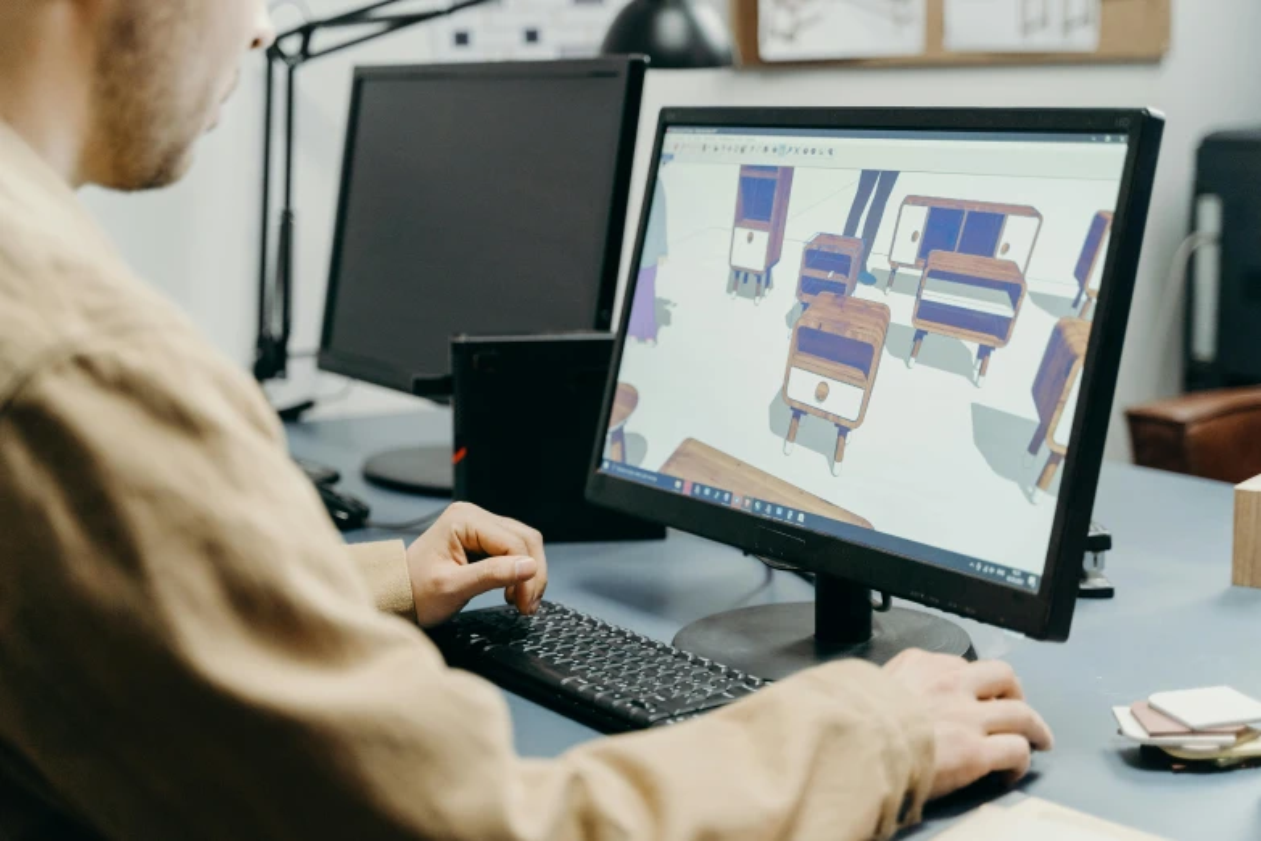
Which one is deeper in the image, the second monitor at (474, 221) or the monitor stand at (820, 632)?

second monitor

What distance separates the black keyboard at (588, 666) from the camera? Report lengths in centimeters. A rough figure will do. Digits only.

170

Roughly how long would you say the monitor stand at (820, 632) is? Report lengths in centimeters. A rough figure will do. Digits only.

23

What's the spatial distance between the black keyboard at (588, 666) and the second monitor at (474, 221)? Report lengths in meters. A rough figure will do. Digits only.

0.82

